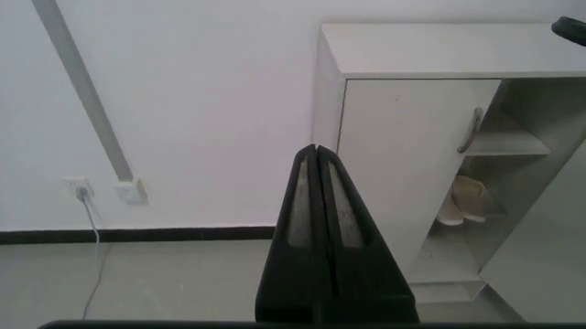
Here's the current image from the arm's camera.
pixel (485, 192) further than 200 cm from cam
no
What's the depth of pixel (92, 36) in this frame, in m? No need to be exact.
I'd say 0.68 m.
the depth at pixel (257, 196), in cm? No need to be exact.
Approximately 103 cm.
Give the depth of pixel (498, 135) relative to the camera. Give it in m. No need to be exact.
It's about 0.72 m away.
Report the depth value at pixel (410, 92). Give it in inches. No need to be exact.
Looks like 19 in.
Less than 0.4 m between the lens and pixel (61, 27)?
no
